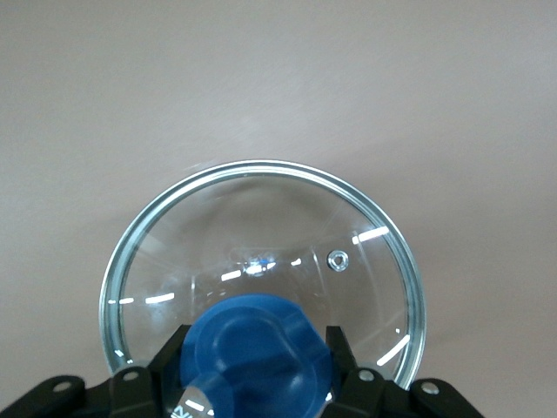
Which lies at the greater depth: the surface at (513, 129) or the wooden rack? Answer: I can't answer that: there isn't a wooden rack in the photo.
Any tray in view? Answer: nope
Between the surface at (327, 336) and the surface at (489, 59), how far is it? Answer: Just about 24.6 cm.
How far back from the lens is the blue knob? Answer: It's 13.3 cm away.
